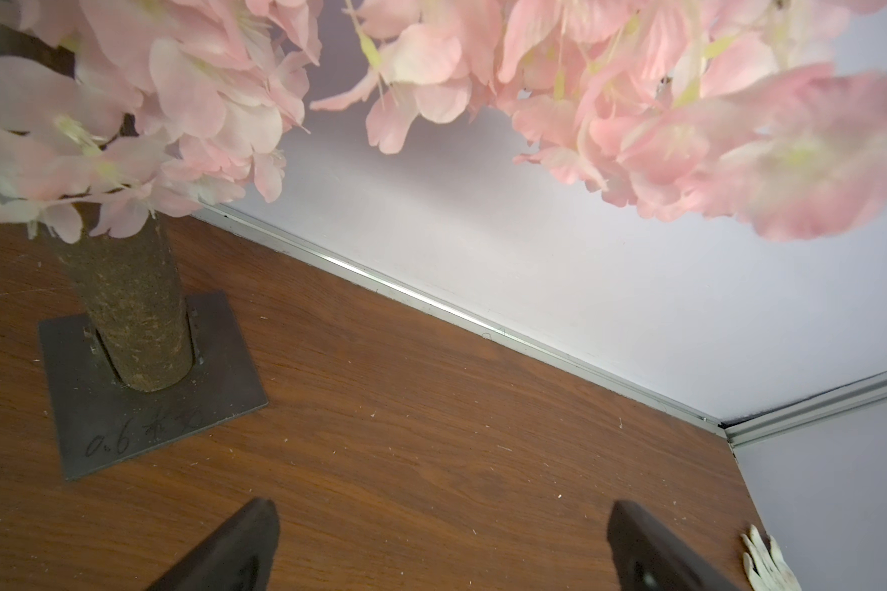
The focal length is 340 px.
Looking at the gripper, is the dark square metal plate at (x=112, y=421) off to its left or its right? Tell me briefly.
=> For the dark square metal plate at (x=112, y=421), it's left.
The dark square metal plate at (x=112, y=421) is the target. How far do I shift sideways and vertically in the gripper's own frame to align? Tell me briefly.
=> The gripper should go 0.272 meters left and 0.115 meters down.
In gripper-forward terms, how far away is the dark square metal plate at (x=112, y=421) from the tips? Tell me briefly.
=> 0.145 meters ahead.
